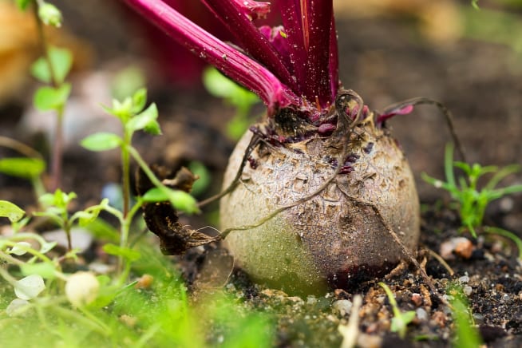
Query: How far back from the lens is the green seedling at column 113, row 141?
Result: The green seedling at column 113, row 141 sits about 31.7cm away.
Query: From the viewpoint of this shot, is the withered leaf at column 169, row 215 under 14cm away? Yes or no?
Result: no
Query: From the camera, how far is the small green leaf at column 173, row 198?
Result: Maybe 30.2cm.
